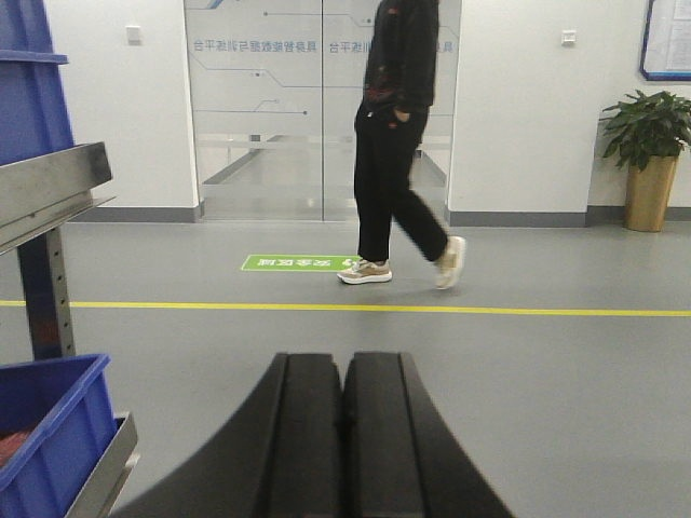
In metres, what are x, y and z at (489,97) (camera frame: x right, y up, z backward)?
(1.038, 0.934, -3.560)

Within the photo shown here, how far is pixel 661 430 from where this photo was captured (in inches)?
62.51

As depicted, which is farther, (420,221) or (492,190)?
(492,190)

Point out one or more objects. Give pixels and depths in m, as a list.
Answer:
- metal rack (54, 183): 0.772 m

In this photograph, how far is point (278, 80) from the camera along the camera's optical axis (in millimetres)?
3624

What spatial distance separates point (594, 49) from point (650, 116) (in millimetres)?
559

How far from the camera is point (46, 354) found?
3.395 ft

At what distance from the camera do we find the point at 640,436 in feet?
5.119

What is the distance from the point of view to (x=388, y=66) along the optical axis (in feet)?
7.378

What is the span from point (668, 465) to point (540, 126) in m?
2.593

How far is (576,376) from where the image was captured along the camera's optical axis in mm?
1879

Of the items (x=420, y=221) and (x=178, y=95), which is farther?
(x=178, y=95)

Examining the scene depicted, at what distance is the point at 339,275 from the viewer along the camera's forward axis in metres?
2.749

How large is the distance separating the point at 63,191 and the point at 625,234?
3.623m

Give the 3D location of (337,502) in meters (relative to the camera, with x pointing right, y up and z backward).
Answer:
(0.000, -0.039, -0.078)

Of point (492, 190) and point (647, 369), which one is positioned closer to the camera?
point (647, 369)

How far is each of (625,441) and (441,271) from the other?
119.9 cm

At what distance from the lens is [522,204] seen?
3.738 m
